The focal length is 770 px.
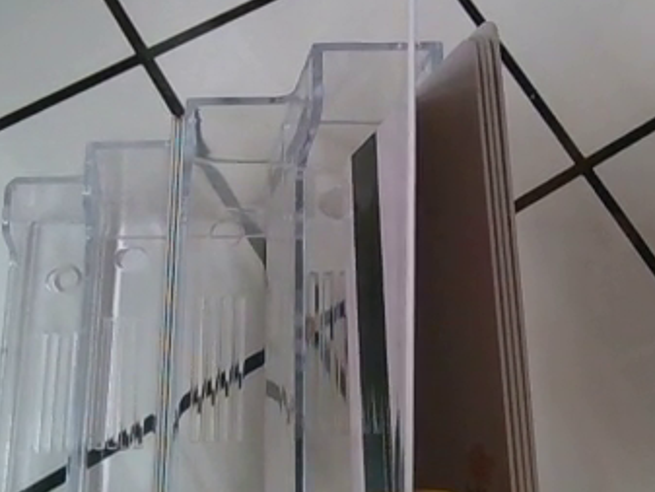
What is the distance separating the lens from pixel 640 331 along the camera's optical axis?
22.1 cm

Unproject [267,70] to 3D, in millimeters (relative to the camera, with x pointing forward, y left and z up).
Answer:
(242, 18, 54)

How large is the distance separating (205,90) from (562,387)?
0.456ft

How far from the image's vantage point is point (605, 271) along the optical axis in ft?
0.743

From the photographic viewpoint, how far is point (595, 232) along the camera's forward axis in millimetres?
230

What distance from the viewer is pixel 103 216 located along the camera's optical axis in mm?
225

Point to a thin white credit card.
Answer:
(409, 228)

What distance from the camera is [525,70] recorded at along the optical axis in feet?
0.805

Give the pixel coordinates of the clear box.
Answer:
(160, 364)

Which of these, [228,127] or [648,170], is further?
[648,170]

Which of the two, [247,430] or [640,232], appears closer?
[247,430]

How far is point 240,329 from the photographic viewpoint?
0.215 meters

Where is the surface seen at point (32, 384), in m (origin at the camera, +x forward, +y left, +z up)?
(0.212, 0.079, -0.037)

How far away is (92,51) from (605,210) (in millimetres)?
165

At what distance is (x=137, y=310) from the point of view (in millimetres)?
218

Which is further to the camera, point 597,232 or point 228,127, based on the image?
point 597,232

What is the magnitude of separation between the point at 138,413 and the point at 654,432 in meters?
0.144

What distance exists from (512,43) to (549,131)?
3.3cm

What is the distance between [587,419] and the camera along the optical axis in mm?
213
